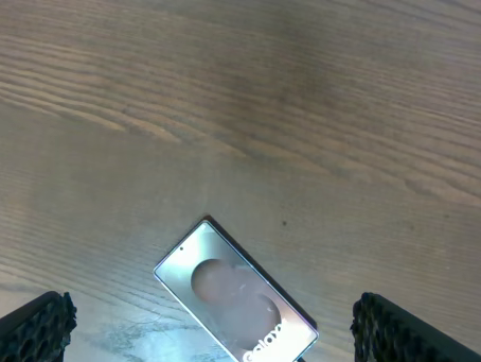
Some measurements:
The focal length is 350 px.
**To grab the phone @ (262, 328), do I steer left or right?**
With respect to the fingers, the phone @ (262, 328) is located on the right.

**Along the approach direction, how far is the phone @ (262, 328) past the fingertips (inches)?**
Ignoring sideways offset, the phone @ (262, 328) is ahead of the fingertips along the approach axis by 7.0 inches.

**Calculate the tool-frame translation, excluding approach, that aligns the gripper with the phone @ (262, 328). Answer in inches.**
Aligning the claw with the phone @ (262, 328) in the gripper's frame takes 1.9 inches right and 8.0 inches down.

